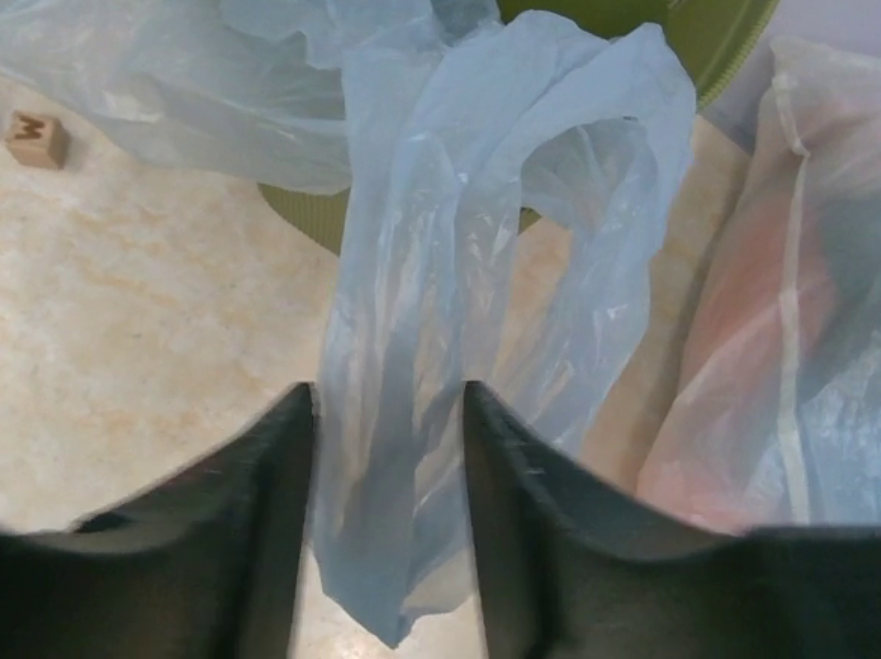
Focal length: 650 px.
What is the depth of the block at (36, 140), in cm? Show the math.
Real size: about 3.8 cm
Edge pixels: (33, 166), (40, 114)
Size in the image = sqrt((40 - 33)^2 + (166 - 114)^2) = 52 px
Distance = focal length * real size / size in the image = 650 * 3.8 / 52 = 47.5 cm
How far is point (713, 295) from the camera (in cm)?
45.8
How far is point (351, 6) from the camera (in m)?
0.193
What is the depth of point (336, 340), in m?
0.143
